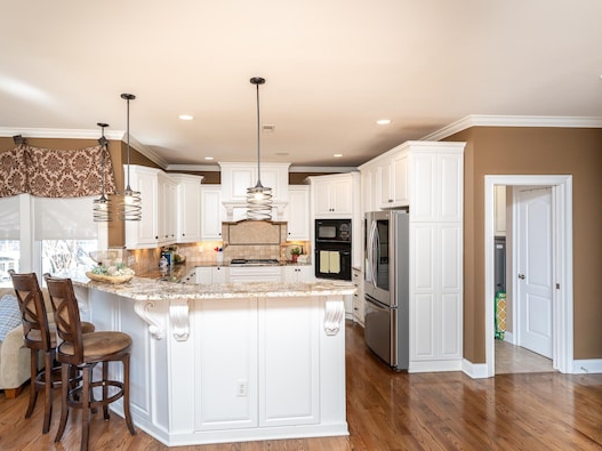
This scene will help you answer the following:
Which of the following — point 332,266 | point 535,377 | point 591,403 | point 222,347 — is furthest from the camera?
point 332,266

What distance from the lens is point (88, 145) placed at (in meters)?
4.31

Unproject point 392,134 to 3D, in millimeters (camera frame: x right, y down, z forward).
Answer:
(1066, -1071, 4656)

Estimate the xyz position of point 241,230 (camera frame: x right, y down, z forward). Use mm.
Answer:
(-1066, 83, 6969)

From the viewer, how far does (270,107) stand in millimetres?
3526

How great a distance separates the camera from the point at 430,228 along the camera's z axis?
4.16m

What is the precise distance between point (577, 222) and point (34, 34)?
15.6ft

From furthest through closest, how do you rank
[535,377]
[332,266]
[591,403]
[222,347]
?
1. [332,266]
2. [535,377]
3. [591,403]
4. [222,347]

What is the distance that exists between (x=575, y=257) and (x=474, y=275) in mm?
1021

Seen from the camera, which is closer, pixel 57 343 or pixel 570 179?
pixel 57 343

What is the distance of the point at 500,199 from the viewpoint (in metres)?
5.87

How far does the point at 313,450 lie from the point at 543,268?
3511mm

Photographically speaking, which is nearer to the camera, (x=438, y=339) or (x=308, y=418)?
(x=308, y=418)

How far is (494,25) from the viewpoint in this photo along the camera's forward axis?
85.4 inches

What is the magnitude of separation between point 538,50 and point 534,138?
1.80 meters

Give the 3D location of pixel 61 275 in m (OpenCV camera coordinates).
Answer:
(-2.61, 0.55, 4.18)

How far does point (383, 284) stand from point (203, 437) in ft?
7.96

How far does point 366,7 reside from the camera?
1949 millimetres

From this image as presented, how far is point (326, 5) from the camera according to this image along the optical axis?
192 cm

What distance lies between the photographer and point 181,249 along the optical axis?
6.70 meters

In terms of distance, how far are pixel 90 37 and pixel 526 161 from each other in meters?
3.94

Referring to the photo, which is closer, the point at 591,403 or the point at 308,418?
the point at 308,418

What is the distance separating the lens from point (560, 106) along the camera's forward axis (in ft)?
11.9
